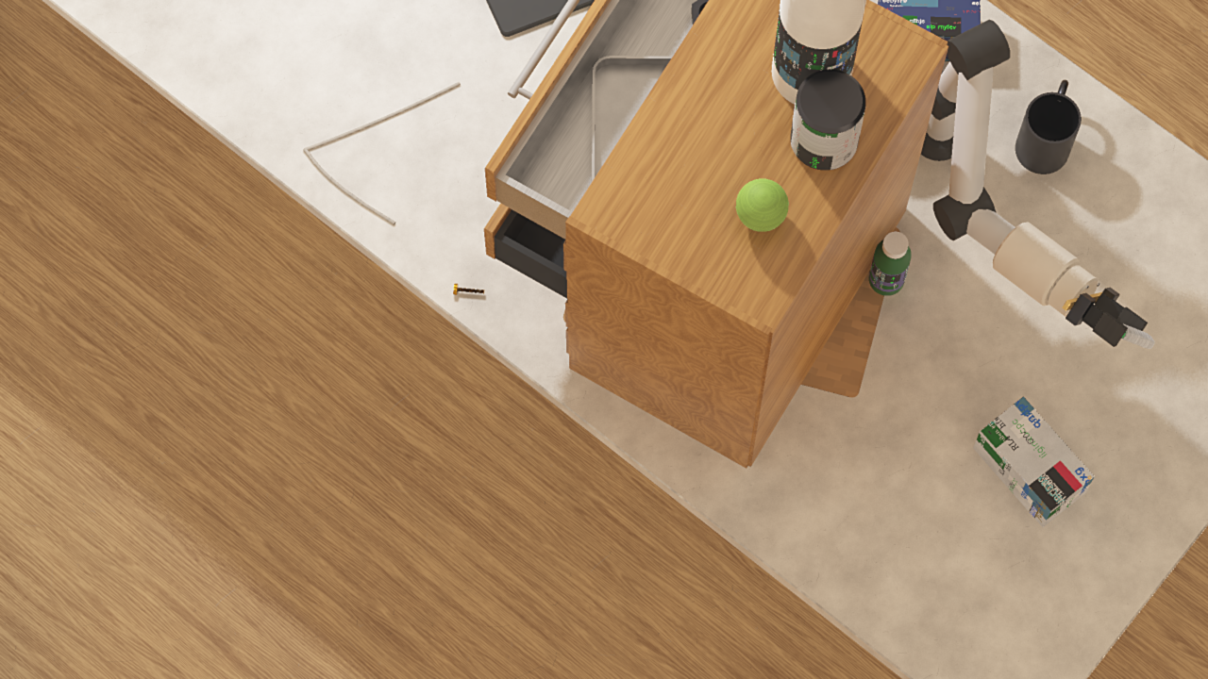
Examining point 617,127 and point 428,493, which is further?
point 428,493

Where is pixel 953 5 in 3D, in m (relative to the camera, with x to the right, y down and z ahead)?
(0.439, -0.420, 3.858)

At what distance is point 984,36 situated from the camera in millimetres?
3558

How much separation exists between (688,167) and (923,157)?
0.623 m

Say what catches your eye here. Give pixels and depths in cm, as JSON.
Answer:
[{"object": "bottle", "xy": [890, 264], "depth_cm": 372.1}, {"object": "can", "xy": [828, 119], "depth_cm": 323.5}]

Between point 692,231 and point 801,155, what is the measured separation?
0.145 m

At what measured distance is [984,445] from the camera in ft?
12.142

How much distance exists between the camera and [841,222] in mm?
3318

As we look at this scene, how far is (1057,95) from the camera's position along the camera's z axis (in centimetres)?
379.6

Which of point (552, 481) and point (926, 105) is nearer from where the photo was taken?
point (926, 105)

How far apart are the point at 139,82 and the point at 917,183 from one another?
1348 mm

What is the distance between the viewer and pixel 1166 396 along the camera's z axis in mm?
3770

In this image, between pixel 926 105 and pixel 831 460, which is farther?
pixel 831 460

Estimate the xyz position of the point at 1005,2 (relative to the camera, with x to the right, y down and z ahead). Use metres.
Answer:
(0.611, -0.513, 4.674)

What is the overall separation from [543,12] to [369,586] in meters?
0.924

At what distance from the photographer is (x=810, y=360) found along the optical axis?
3.734 m

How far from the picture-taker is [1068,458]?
12.031 ft

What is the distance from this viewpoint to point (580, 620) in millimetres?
4355
